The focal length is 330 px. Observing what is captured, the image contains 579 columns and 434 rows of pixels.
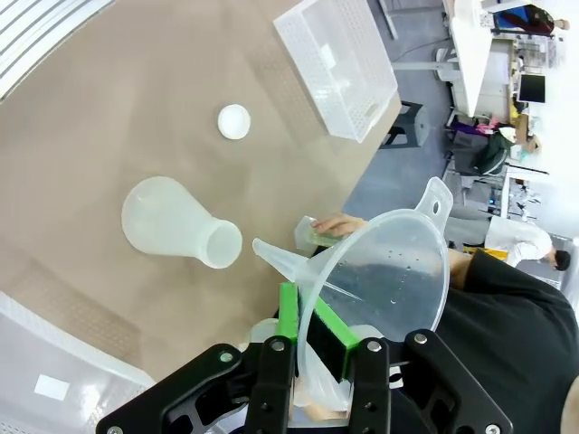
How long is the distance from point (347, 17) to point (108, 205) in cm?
59.2

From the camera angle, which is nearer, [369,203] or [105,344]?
[105,344]

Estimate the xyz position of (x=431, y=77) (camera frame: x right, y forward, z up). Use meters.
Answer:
(1.451, 2.953, 1.515)

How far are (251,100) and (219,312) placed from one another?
0.359 meters

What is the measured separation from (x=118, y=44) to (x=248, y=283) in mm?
439

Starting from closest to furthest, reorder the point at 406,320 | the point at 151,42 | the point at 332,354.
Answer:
the point at 332,354 → the point at 406,320 → the point at 151,42

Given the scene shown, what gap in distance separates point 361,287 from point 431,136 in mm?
3393

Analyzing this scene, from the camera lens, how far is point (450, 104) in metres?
3.513

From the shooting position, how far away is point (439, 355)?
9.6 cm

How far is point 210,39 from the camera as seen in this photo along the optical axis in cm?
42.1

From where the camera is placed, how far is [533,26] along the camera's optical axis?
202.0cm

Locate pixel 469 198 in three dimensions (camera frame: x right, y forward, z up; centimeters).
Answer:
(285.7, 472.3, 40.0)

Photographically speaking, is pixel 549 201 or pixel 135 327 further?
pixel 549 201

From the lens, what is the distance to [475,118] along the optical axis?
3.188 m

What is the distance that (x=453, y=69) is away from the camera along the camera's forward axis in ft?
4.616

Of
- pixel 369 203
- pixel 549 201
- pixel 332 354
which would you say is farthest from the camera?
pixel 549 201

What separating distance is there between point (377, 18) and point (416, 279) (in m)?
2.580

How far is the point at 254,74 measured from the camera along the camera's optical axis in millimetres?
494

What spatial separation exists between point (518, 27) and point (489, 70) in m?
0.583

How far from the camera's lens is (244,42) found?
0.465 metres

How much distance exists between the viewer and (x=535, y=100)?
2.432 m

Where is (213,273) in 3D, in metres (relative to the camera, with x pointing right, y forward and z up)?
(-0.125, 0.519, -0.082)

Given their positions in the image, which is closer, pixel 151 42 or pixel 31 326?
pixel 31 326
